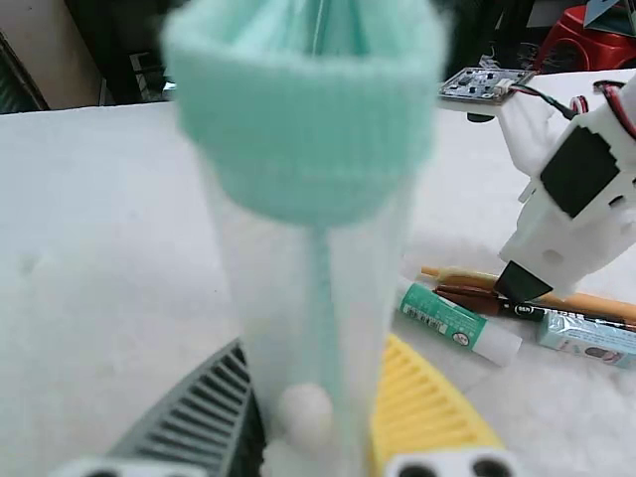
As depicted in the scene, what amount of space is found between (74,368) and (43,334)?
3.4 cm

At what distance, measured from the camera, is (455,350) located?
0.862 ft

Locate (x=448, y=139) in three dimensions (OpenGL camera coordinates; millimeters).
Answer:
(120, 92, -414)

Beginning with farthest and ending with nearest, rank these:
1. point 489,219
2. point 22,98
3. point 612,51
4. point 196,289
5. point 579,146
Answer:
point 22,98
point 612,51
point 489,219
point 196,289
point 579,146

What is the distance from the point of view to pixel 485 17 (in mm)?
598

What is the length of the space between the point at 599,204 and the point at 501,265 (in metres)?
0.116

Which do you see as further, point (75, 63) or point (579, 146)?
point (75, 63)

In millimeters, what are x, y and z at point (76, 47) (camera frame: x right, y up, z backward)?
(-580, 461, -1077)

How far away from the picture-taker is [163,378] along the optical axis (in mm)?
248

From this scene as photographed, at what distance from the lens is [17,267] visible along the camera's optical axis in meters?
0.300

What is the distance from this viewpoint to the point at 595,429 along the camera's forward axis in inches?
9.14

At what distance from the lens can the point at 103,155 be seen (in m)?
0.385

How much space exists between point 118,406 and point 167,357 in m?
0.034

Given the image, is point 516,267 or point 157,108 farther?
point 157,108

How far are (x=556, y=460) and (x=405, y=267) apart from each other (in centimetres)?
13.7

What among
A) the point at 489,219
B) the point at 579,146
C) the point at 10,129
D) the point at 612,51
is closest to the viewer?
the point at 579,146

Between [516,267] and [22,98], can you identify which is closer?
[516,267]

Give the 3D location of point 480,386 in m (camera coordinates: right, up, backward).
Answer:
(0.089, -0.080, -0.248)

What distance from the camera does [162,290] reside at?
0.290 m

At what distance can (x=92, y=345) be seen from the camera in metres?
0.262

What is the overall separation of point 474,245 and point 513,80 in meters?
0.118

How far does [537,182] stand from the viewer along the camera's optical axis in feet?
0.723

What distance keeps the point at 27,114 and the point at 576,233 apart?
1.512ft
